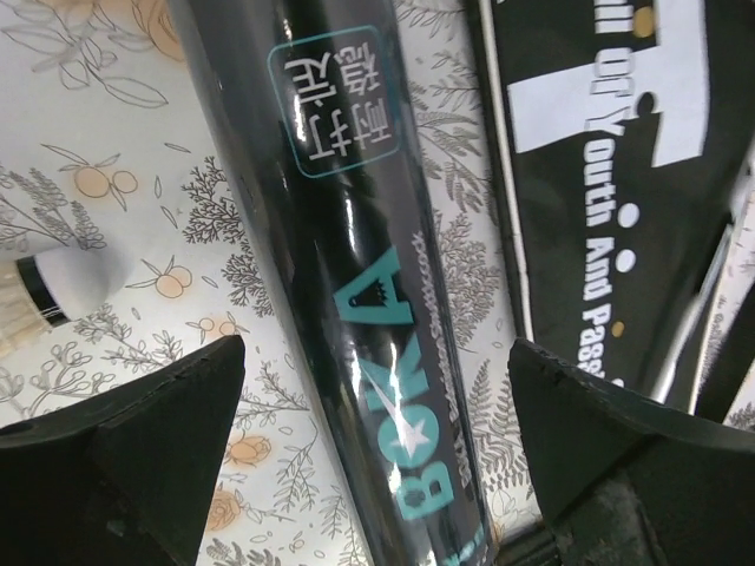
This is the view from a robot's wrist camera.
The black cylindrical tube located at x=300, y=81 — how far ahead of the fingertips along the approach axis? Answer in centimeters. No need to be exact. 4 cm
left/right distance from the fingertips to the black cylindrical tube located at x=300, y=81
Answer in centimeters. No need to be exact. Left by 2 cm
